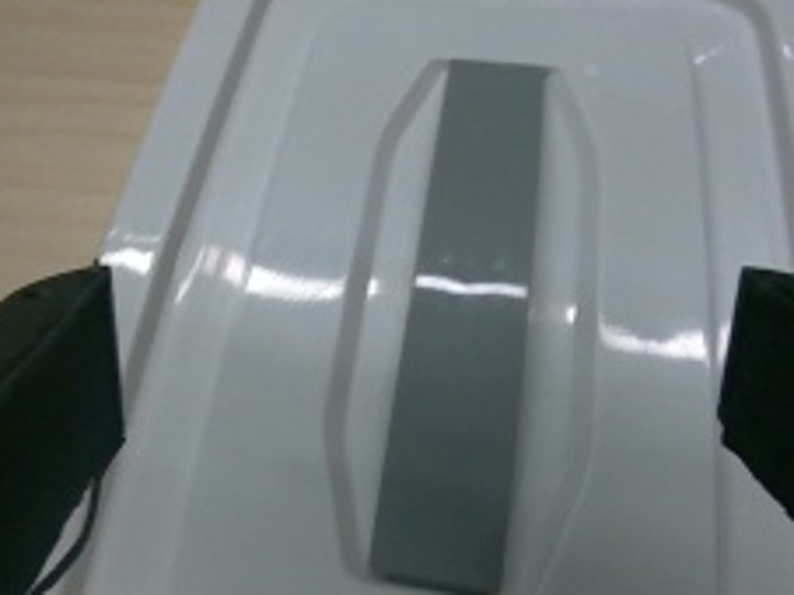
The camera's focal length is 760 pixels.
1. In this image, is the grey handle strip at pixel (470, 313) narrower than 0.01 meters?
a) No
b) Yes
a
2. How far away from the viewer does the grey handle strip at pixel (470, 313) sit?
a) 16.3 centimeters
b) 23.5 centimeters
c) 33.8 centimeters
a
